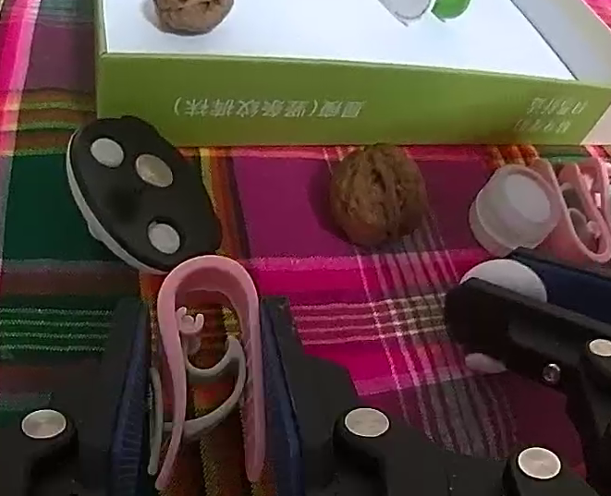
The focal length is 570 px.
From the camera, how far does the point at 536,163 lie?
0.19m

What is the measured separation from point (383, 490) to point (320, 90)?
12.1cm

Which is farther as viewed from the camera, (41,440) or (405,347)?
(405,347)

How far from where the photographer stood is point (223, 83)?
0.497ft

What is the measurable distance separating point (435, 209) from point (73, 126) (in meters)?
0.12

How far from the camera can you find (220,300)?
5.53 inches

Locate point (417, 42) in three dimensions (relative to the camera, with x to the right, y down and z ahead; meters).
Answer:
(0.053, -0.091, 0.243)

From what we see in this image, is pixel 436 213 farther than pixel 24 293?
Yes

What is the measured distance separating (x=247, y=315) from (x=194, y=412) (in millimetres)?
26

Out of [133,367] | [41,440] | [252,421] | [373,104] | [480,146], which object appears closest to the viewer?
[41,440]

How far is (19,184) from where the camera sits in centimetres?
14.6

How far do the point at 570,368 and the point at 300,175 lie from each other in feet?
0.33

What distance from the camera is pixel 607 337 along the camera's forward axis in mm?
119

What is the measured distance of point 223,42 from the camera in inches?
8.00

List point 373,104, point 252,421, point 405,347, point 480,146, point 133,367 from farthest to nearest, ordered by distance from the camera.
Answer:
1. point 480,146
2. point 373,104
3. point 405,347
4. point 252,421
5. point 133,367

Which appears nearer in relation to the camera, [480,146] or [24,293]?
[24,293]

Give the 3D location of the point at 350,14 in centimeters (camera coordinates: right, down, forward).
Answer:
(2.3, -10.4, 24.1)

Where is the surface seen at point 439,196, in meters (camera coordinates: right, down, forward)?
(0.046, -0.017, 0.191)

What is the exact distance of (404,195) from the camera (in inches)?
6.19

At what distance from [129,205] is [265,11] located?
131 millimetres

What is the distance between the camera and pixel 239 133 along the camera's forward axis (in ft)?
0.56

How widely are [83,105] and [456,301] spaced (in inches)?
5.00

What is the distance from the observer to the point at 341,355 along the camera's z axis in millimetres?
147
